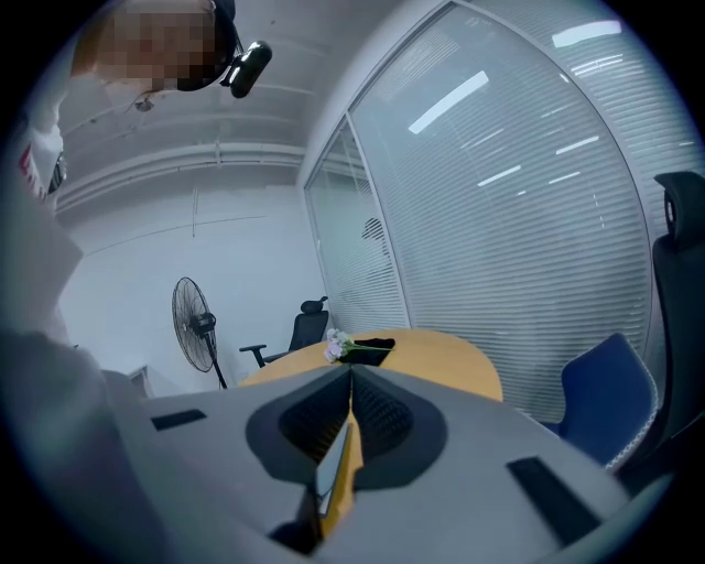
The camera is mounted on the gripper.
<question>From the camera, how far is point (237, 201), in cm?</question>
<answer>roughly 169.9 centimeters</answer>
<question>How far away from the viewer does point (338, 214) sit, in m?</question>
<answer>roughly 1.403 meters</answer>
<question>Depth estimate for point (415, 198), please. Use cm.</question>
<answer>roughly 77.0 centimeters</answer>
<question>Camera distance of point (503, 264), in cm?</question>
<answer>roughly 50.2 centimeters</answer>
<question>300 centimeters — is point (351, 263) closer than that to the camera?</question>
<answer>yes</answer>
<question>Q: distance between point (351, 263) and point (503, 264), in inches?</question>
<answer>roughly 41.2 inches</answer>
